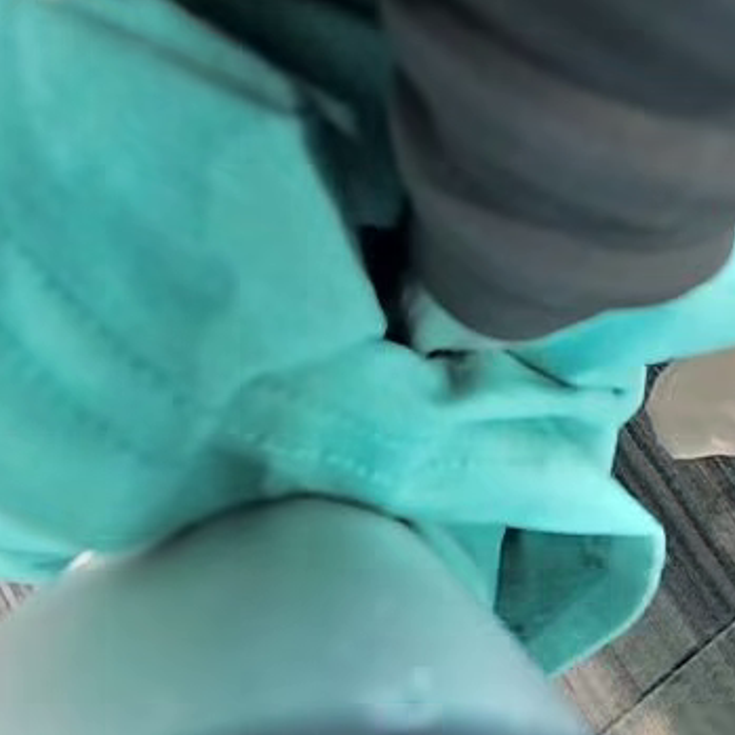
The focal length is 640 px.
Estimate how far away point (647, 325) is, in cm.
10.7
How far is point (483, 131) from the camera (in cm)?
7.0
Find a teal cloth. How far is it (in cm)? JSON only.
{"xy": [91, 291], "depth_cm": 8.2}
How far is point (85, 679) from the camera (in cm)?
8.4
